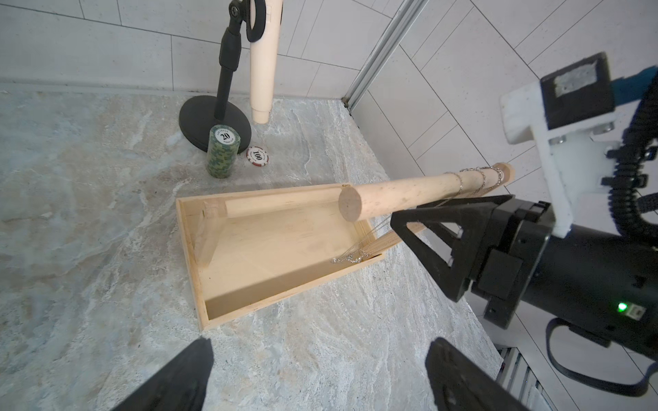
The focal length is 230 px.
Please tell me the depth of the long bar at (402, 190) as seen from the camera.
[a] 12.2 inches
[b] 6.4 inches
b
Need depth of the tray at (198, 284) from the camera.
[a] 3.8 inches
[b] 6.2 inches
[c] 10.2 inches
c
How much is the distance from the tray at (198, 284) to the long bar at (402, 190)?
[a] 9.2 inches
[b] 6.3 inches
a
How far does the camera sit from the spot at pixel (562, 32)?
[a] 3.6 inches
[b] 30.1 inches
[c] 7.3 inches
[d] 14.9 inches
d
